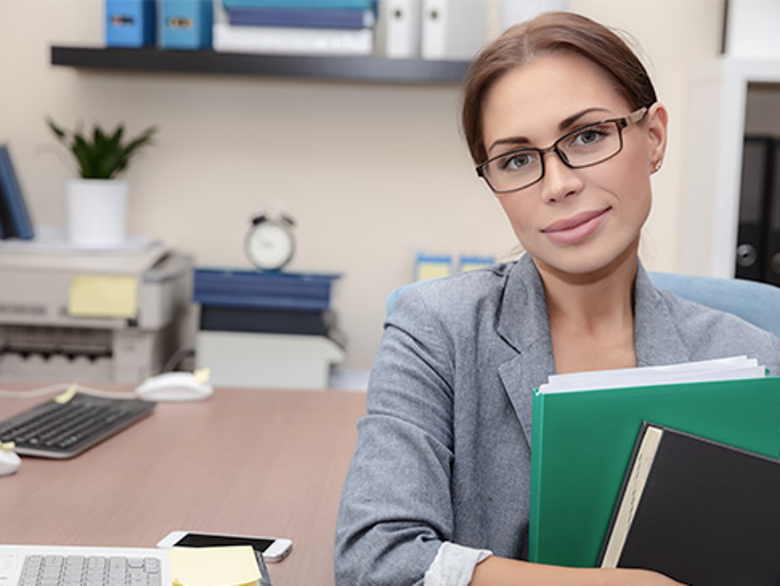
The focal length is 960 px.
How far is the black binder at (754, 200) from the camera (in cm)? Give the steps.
Opposite edges: (755, 138), (747, 279)
Actual size ≈ 32.3 cm
Apparent size = sqrt((755 - 747)^2 + (279 - 138)^2) = 141 px
Depth = focal length * actual size / apparent size = 960 * 32.3 / 141 = 219.9 cm
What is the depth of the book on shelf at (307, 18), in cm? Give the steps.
Opposite edges: (227, 16), (373, 19)
Actual size ≈ 34.4 cm
Apparent size = sqrt((373 - 227)^2 + (19 - 16)^2) = 146 px
Depth = focal length * actual size / apparent size = 960 * 34.4 / 146 = 226.2 cm
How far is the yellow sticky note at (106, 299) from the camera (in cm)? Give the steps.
Opposite edges: (68, 295), (137, 298)
Actual size ≈ 15.2 cm
Apparent size = sqrt((137 - 68)^2 + (298 - 295)^2) = 69 px
Depth = focal length * actual size / apparent size = 960 * 15.2 / 69 = 211.5 cm
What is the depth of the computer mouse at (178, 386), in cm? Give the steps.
Opposite edges: (134, 390), (212, 385)
Actual size ≈ 12.7 cm
Apparent size = sqrt((212 - 134)^2 + (390 - 385)^2) = 78 px
Depth = focal length * actual size / apparent size = 960 * 12.7 / 78 = 156.3 cm
